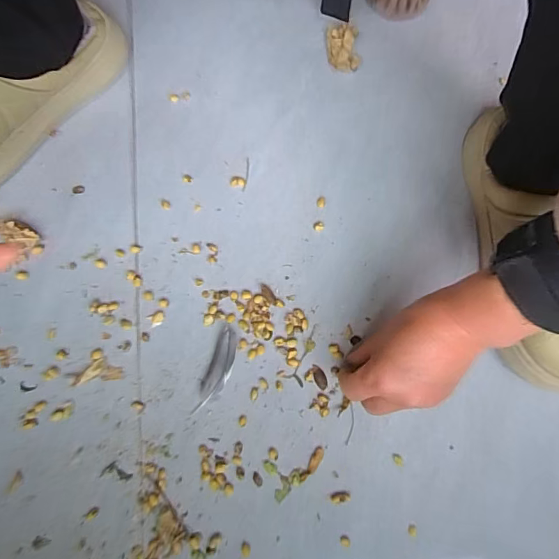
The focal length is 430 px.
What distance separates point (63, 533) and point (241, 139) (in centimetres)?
39.3

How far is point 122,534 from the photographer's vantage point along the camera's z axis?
1.175 feet

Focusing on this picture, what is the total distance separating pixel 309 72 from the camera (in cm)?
47.1

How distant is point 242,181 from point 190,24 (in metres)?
0.21

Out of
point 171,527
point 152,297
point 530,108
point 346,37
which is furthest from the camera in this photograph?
point 346,37

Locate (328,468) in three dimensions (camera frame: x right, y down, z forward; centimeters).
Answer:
(4.3, 16.4, 37.3)

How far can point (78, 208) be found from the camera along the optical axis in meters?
0.43

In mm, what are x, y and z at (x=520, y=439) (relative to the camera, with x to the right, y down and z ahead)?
(212, 141, 379)

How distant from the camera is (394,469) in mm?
374

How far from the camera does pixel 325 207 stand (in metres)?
0.43

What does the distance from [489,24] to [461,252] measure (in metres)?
0.27

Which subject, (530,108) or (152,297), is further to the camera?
(152,297)

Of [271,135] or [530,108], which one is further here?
[271,135]

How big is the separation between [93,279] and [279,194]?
199 millimetres

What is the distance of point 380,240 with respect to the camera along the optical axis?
0.42 meters

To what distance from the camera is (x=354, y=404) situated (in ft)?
1.27

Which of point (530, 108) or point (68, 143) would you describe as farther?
point (68, 143)

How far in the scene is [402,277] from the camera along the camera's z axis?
0.41 meters

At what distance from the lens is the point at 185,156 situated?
445mm

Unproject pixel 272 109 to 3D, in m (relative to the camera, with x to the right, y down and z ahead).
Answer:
(-0.007, -0.179, 0.455)

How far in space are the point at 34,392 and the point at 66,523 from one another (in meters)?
0.11

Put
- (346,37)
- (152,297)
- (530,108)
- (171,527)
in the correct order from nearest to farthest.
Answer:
(530,108)
(171,527)
(152,297)
(346,37)

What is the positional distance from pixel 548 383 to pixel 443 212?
0.593ft
